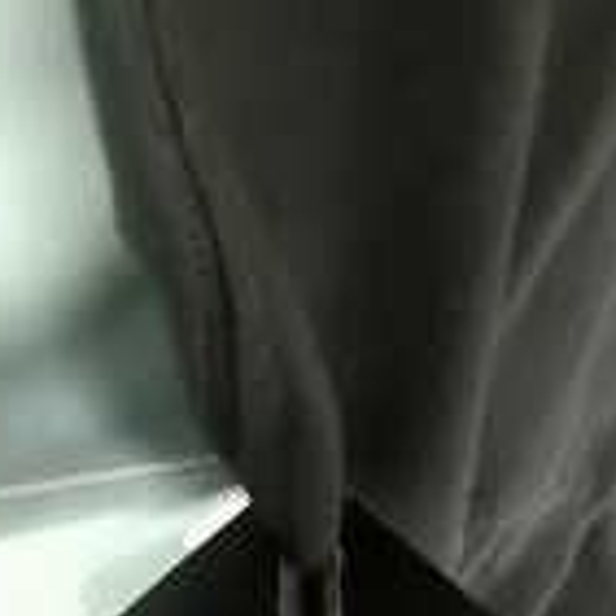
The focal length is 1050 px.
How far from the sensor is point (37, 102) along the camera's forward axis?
0.343 ft

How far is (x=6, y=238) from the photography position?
0.111 metres

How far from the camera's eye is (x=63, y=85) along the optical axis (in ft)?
0.344

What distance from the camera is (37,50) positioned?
0.333 ft

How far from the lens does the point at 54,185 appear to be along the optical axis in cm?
11.0

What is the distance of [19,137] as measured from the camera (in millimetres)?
105
